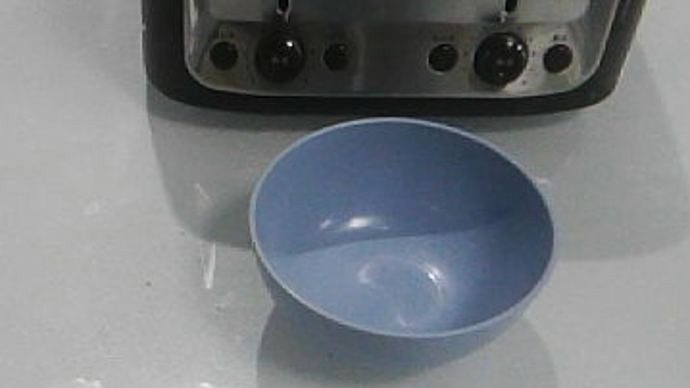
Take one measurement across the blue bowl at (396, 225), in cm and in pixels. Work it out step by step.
Real span ~ 13.3 cm
Edge pixels: (252, 229), (552, 229)
Span in pixels = 552 - 252 = 300 px
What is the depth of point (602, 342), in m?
0.44
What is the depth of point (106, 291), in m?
0.47
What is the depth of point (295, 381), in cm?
43.4
